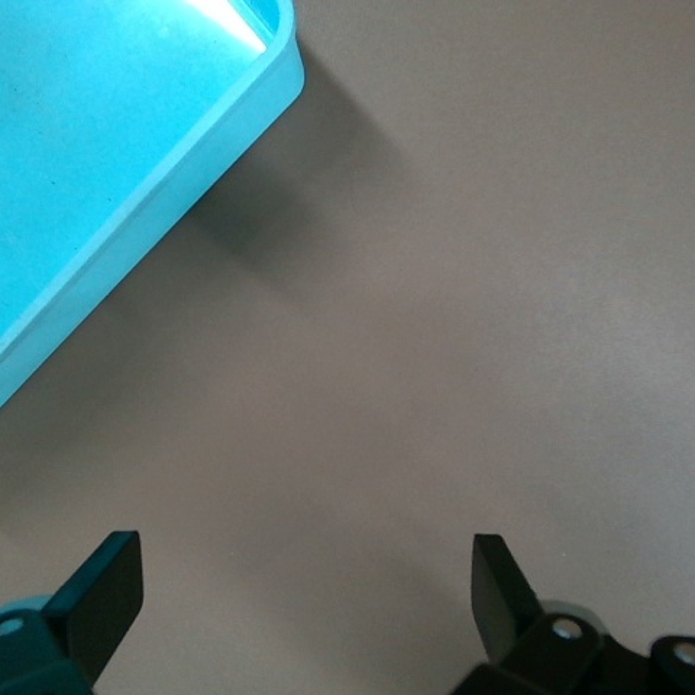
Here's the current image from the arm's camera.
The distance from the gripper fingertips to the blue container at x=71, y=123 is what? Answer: Roughly 237 millimetres.
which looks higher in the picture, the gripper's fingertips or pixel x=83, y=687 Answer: The gripper's fingertips.
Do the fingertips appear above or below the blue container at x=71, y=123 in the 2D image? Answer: Below.
